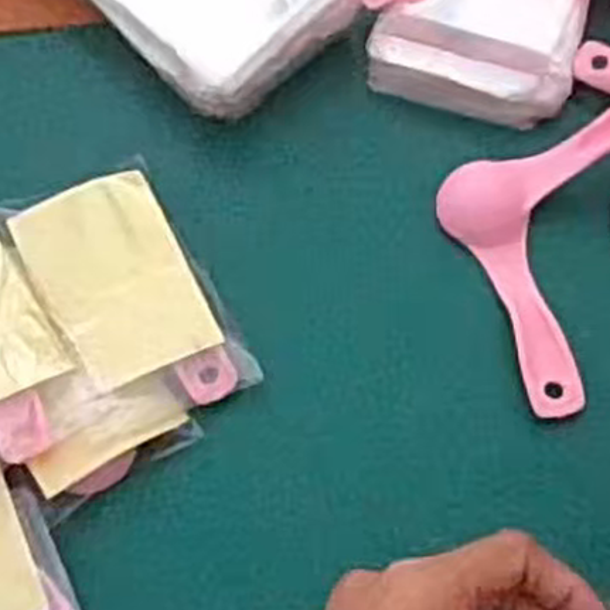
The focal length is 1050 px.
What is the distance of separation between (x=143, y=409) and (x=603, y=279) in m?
0.190

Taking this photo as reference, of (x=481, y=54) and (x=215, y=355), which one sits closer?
(x=215, y=355)

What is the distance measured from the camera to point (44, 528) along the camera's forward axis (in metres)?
0.385

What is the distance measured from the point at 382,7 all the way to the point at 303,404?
7.29 inches

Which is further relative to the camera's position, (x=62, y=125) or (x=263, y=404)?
(x=62, y=125)

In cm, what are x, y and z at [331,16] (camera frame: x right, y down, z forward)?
(1.2, -12.7, 45.5)

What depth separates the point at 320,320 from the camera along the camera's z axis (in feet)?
1.419

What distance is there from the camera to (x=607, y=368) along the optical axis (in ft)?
1.329

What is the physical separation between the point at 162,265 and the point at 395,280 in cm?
9.7

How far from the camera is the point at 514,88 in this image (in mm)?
448

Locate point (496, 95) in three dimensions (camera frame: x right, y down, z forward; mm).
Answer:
(83, -92, 452)

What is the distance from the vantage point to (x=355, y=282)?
0.440m

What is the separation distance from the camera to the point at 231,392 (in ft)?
1.351

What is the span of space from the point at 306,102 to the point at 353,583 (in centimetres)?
23.6

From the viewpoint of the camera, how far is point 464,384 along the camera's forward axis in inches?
16.25

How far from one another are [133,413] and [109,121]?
0.147m

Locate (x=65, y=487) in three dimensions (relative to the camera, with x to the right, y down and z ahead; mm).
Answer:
(-87, 66, 390)

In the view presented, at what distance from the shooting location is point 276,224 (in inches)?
17.87

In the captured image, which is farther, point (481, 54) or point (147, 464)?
point (481, 54)

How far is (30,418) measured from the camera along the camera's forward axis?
387 millimetres
